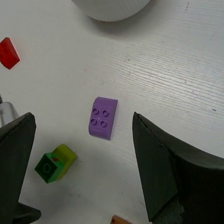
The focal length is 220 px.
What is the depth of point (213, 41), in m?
0.298
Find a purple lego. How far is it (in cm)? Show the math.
Pixel: (102, 117)
Opposite edges: (98, 138), (106, 97)
Size in the image = sqrt((106 - 98)^2 + (138 - 97)^2) = 42 px
True size: about 6.2 cm
Distance from the camera = focal length * true size / size in the image = 220 * 6.2 / 42 = 32.5 cm
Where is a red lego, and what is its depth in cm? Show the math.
Pixel: (6, 52)
Opposite edges: (0, 41), (13, 66)
Size in the image = sqrt((13 - 0)^2 + (66 - 41)^2) = 28 px
True size: about 5.6 cm
Distance from the camera = focal length * true size / size in the image = 220 * 5.6 / 28 = 44.0 cm
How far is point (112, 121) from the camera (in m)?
0.331
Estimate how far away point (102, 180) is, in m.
0.333
